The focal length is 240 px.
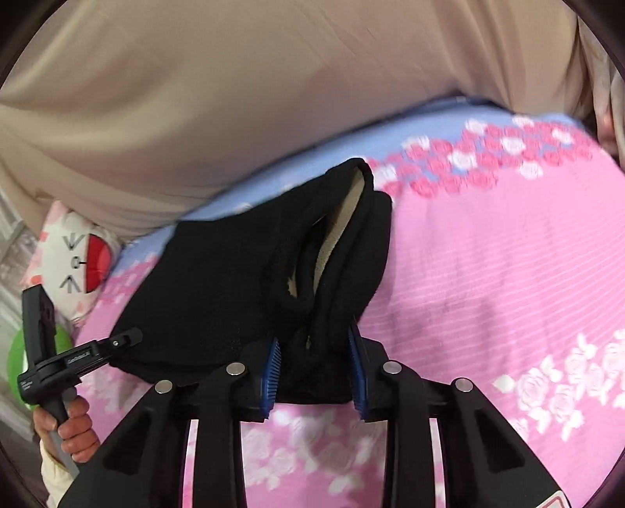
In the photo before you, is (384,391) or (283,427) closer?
(384,391)

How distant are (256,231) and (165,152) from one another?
254 millimetres

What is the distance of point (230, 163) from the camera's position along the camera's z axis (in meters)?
0.38

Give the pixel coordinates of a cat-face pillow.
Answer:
[78, 266]

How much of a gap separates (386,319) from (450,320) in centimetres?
4.6

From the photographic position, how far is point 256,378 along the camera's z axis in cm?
7.8

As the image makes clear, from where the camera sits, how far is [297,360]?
122mm

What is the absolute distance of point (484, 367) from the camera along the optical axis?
0.364 ft

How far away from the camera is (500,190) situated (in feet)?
0.59

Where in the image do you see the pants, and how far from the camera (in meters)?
[219, 281], 0.223 meters

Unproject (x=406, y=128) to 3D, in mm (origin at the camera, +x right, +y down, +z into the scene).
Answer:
(142, -205, 306)

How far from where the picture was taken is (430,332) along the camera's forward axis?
14.2 centimetres

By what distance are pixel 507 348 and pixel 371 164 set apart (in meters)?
0.26

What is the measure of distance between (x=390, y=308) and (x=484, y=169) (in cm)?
19.9

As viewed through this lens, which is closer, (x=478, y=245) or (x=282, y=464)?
(x=282, y=464)

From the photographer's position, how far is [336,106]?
29.2 cm

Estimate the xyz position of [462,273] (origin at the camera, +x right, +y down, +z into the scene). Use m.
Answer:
(0.114, 0.008, 0.158)

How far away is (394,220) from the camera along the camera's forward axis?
218 mm

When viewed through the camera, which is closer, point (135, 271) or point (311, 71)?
point (311, 71)
